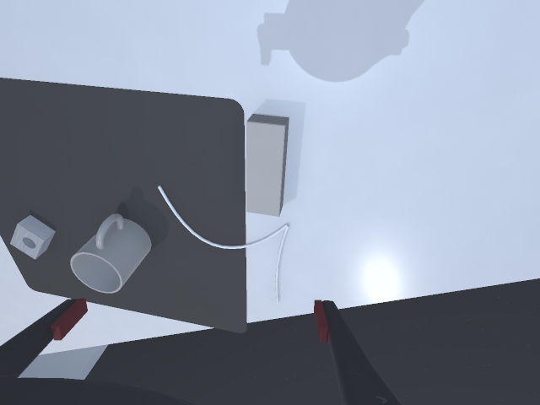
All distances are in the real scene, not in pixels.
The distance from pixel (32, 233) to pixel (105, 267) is 5.6 inches.
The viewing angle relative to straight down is 35 degrees.
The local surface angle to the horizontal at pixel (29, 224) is 90 degrees.
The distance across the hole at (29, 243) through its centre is 1.0 inches.
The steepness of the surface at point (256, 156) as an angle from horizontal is 0 degrees.
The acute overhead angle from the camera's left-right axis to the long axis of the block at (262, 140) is 88 degrees.
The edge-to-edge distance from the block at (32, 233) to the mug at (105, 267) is 4.1 inches.
